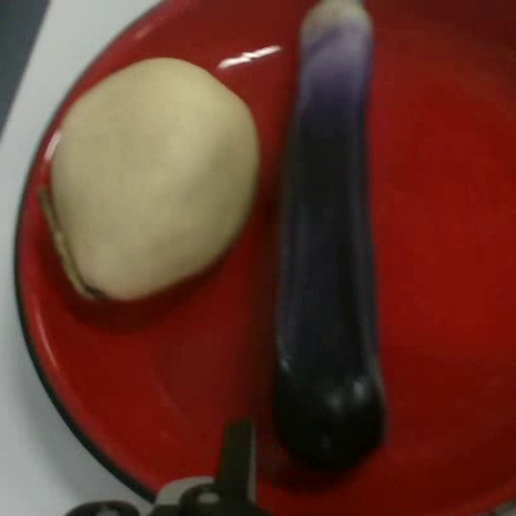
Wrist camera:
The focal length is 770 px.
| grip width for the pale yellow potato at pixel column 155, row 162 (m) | 0.07 |
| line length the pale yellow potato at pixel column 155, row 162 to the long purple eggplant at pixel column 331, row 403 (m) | 0.10 |
